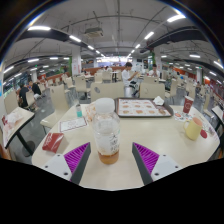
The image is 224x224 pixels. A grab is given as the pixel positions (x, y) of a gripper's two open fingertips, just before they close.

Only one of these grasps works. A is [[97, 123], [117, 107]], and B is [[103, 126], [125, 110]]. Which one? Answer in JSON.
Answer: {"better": "A", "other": "slips"}

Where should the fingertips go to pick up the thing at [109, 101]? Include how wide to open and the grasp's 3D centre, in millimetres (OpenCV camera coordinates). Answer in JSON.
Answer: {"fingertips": [[91, 121], [119, 108]], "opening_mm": 79, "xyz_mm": [-12, 6, 187]}

